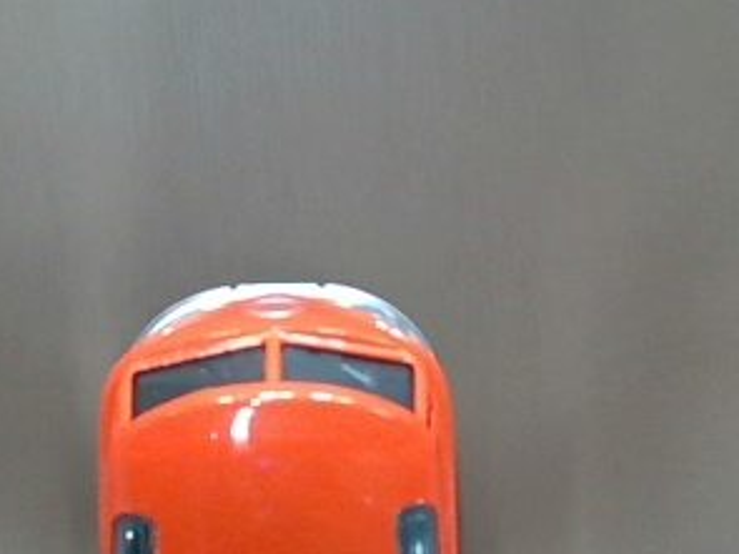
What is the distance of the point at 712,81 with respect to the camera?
6.53 inches

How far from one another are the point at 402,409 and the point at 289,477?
16 mm

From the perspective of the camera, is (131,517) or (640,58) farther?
(640,58)

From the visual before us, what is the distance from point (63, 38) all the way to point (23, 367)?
0.053 meters

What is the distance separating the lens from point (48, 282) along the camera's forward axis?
0.157 metres

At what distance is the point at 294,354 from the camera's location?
114 millimetres

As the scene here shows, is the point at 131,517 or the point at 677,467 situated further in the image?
the point at 677,467

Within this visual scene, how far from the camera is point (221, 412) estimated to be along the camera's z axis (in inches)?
4.30

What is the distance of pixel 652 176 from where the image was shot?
0.165 meters

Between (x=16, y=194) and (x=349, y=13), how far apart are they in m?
0.061

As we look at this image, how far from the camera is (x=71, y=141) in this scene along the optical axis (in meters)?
0.158

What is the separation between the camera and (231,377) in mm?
112

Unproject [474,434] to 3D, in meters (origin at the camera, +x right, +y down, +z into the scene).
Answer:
(0.018, 0.027, 0.162)

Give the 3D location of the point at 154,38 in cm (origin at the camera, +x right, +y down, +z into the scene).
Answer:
(-3.5, -3.8, 15.9)

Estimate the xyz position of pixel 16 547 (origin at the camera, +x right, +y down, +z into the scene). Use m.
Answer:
(-0.058, 0.045, 0.156)

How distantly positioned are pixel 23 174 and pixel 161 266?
0.087ft

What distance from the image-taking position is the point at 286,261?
0.160 metres

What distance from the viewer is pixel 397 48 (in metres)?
0.162

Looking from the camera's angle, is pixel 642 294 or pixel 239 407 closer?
pixel 239 407

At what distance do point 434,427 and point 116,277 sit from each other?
6.6 centimetres

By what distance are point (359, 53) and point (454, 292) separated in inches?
1.64
